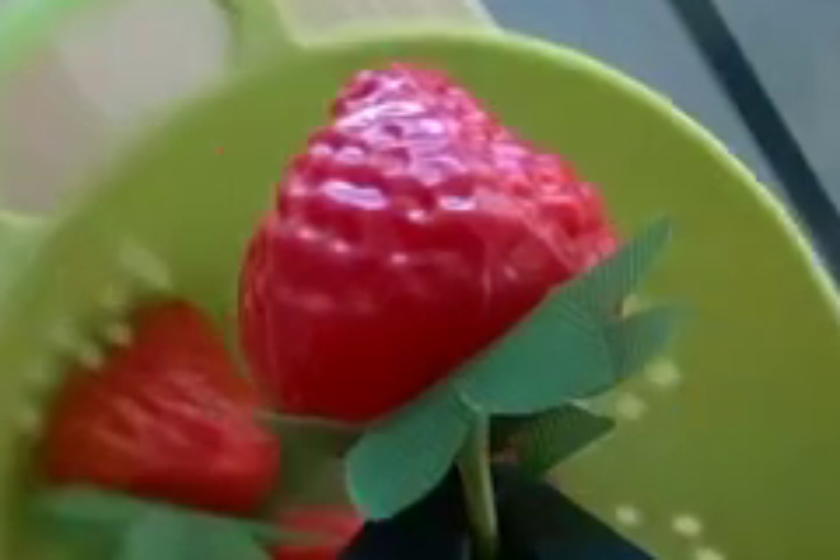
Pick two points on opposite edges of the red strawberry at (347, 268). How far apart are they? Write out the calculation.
True span: about 3.3 cm
Opposite edges: (244, 349), (515, 138)
Span in pixels = sqrt((515 - 244)^2 + (349 - 138)^2) = 343 px
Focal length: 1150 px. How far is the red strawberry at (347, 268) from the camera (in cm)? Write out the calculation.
Distance from the camera = focal length * true span / span in pixels = 1150 * 3.3 / 343 = 11.1 cm
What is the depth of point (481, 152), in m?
0.109
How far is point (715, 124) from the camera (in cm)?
167.3
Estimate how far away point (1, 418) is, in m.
0.144
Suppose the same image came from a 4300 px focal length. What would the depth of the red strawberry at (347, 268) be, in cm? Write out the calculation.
Distance from the camera = focal length * true span / span in pixels = 4300 * 3.3 / 343 = 41.4 cm
